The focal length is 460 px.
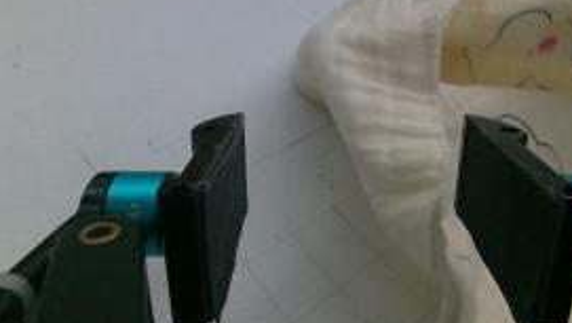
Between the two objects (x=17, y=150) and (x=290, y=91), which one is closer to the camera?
(x=17, y=150)

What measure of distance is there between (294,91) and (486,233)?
13.5 centimetres

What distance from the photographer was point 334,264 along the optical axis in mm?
154

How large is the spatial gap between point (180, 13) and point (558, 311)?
218 mm

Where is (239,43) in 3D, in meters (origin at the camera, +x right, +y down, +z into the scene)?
(-0.023, -0.060, 0.229)

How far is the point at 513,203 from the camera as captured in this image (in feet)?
0.255

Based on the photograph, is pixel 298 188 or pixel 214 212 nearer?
pixel 214 212

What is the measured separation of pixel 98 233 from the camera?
0.069 m

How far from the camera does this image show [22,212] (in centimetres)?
15.0

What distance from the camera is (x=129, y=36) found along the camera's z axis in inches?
8.60

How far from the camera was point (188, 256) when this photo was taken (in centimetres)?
7.4

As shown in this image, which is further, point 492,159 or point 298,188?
point 298,188

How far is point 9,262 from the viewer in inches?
5.48

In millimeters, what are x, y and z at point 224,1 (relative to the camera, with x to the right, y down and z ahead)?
(-34, -90, 253)

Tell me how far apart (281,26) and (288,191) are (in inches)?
4.37

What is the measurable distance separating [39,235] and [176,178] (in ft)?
0.289

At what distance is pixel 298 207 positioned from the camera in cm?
16.7
